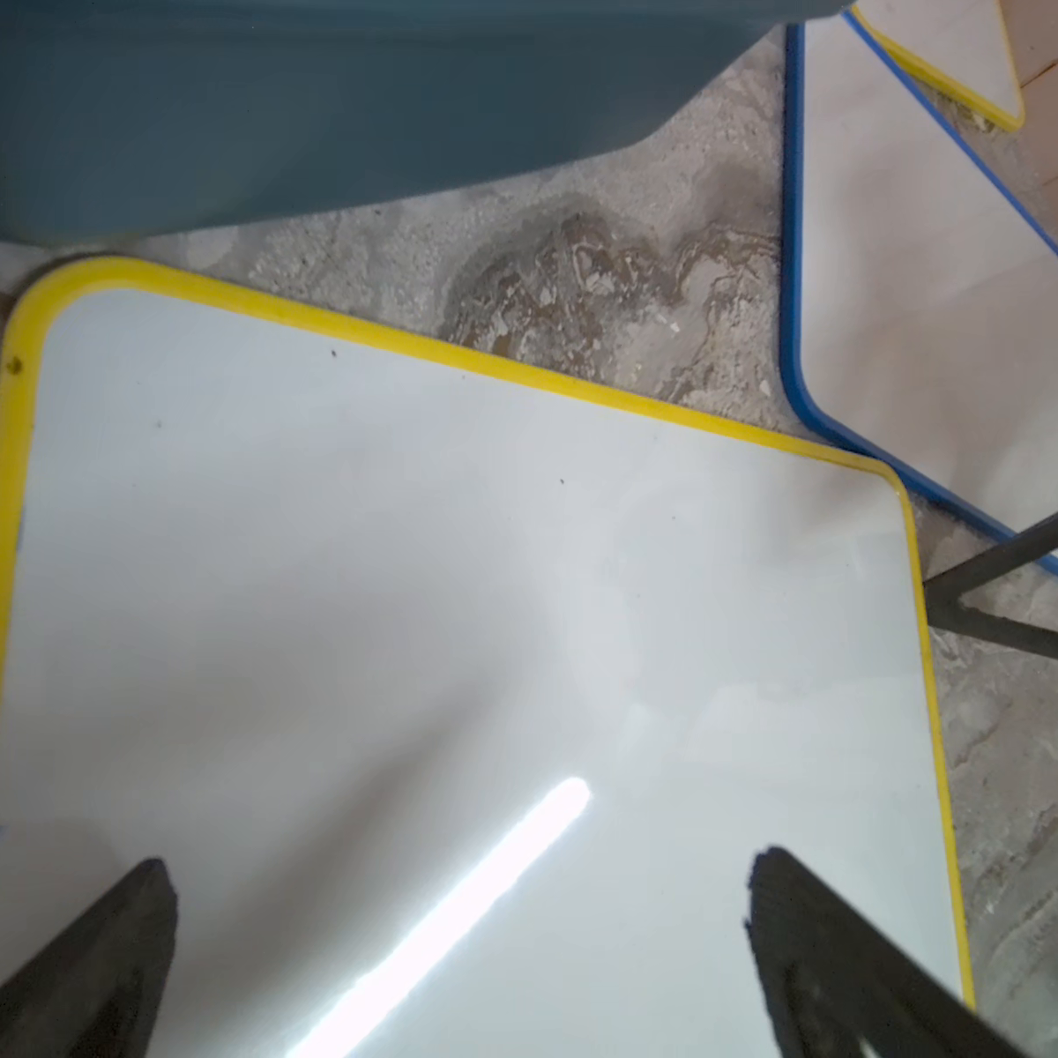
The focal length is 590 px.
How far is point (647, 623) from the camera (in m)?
0.171
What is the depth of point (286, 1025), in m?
0.113
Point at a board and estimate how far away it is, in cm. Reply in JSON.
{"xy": [439, 637], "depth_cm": 13.9}
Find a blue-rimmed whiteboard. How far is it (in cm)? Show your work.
Location: (933, 332)
Endpoints: (903, 73), (952, 510)
Size in pixels = sqrt((952 - 903)**2 + (510 - 73)**2) = 440 px
Physical size ~ 21.8 cm
Depth = focal length * physical size / size in pixels = 590 * 21.8 / 440 = 29.2 cm
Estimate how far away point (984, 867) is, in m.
0.238
